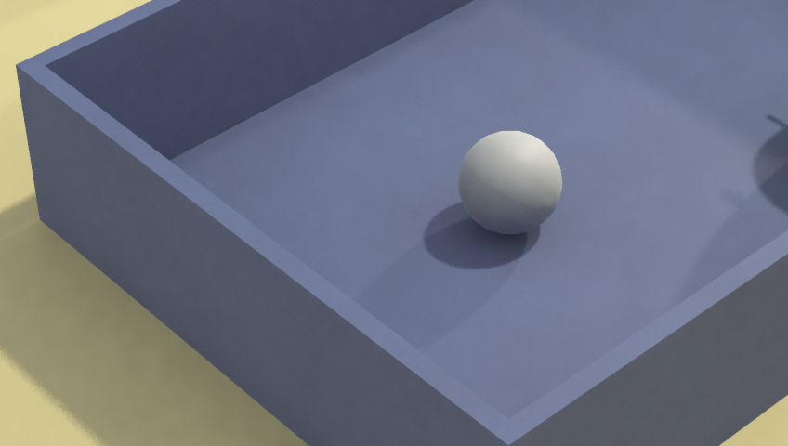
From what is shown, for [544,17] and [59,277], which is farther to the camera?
[544,17]

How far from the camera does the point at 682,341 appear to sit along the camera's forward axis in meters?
0.644

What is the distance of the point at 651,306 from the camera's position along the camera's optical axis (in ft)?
2.466

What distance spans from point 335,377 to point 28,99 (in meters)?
0.176

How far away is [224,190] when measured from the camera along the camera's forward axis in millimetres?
804

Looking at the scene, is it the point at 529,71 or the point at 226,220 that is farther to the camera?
the point at 529,71

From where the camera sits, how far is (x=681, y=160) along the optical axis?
2.682 ft

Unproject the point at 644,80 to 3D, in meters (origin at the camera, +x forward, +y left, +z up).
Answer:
(0.859, -0.106, 0.061)

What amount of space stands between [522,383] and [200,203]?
133 mm

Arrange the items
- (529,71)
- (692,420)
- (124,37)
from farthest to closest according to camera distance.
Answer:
(529,71), (124,37), (692,420)

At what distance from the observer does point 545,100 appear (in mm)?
849

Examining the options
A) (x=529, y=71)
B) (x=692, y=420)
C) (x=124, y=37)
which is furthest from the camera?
(x=529, y=71)

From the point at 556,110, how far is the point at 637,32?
68 mm

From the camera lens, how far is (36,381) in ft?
2.387

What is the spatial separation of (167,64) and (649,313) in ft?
0.691

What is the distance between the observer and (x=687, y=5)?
0.902m

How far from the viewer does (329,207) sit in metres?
0.796

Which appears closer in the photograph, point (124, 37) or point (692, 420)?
point (692, 420)

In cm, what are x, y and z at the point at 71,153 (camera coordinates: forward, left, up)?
(74.5, 11.9, 2.5)

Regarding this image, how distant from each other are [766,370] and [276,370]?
0.169m

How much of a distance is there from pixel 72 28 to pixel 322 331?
294 mm

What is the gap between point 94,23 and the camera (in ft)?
2.949

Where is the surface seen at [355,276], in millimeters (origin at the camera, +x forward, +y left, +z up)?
(765, 15, -20)
